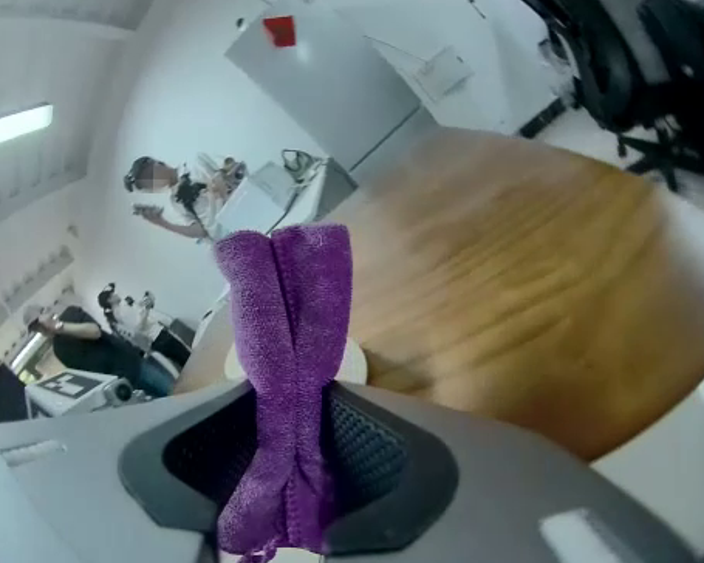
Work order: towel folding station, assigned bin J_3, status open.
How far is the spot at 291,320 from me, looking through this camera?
0.093 metres
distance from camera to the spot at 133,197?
1.804 metres
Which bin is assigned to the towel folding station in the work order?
The assigned bin is J_3.
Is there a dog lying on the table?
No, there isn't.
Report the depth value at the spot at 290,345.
0.091 metres
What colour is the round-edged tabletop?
The tabletop is a warm wood brown.
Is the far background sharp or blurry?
Blurry
